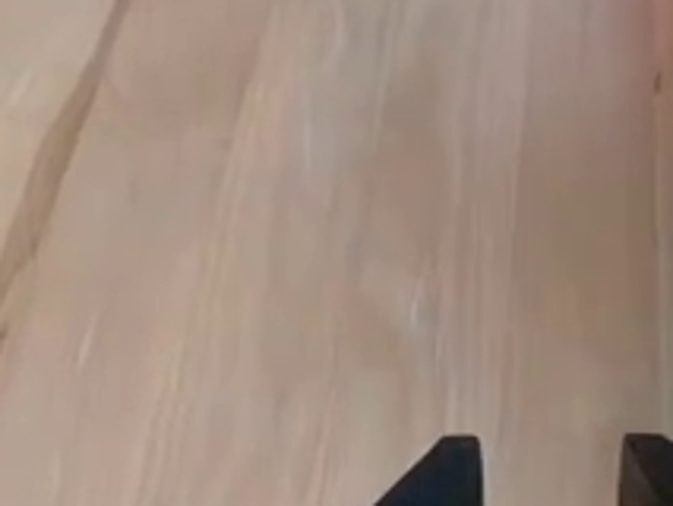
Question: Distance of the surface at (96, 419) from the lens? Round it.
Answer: Approximately 28 centimetres

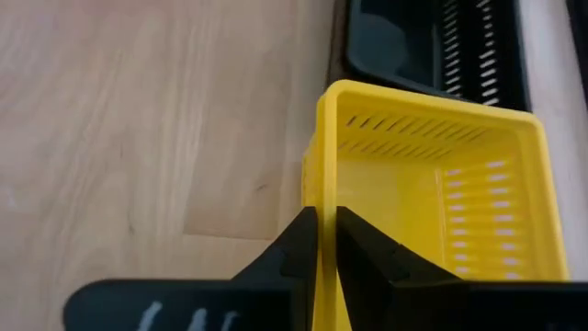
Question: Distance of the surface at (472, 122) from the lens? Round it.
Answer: Approximately 14 centimetres

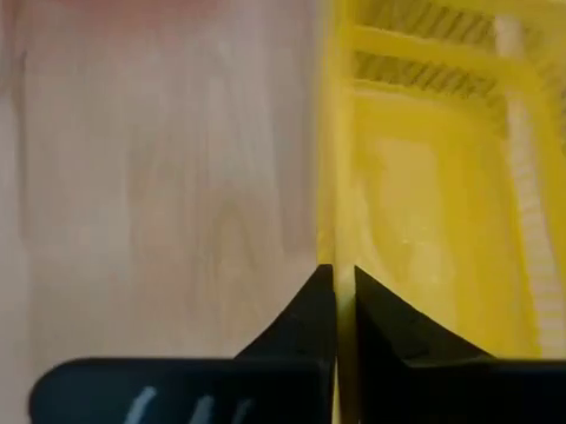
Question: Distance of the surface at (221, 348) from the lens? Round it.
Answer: Approximately 22 centimetres

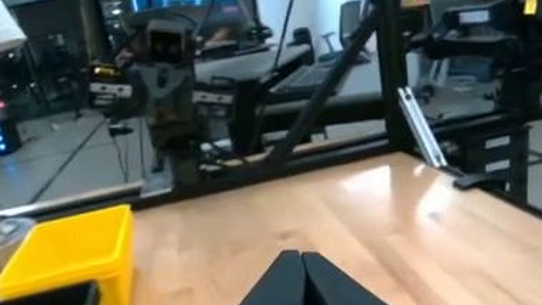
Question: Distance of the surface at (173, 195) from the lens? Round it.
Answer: Approximately 75 centimetres

